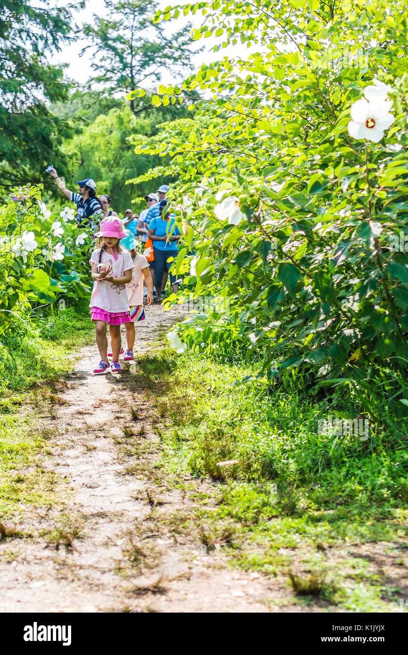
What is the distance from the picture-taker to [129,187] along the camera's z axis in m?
29.4

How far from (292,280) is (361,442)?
3.25 feet

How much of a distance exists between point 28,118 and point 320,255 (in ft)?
55.1

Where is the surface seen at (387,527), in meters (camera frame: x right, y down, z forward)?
(0.78, 0.85, 2.45)

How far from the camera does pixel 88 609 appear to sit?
1943mm

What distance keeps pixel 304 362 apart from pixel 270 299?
105 cm

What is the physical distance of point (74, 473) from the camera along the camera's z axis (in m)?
3.22

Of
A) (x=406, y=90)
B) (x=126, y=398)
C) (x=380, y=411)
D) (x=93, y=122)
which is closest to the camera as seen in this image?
(x=406, y=90)

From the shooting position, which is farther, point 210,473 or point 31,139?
point 31,139

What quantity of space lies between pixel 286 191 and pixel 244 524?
181 centimetres

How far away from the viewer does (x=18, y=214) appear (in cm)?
661

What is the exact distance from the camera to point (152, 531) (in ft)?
8.33

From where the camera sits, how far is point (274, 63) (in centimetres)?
388

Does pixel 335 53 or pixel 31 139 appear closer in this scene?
pixel 335 53

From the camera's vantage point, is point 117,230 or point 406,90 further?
point 117,230

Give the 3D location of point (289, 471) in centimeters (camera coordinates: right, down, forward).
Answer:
(45, 76, 303)

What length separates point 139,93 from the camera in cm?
427

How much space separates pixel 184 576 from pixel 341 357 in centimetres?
149

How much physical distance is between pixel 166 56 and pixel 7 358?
33.6 metres

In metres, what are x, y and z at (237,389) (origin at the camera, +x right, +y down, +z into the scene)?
(0.25, 0.47, 4.31)

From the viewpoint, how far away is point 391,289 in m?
2.99

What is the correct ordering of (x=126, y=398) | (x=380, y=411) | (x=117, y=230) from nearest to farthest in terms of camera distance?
(x=380, y=411), (x=126, y=398), (x=117, y=230)

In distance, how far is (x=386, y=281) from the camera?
10.3ft
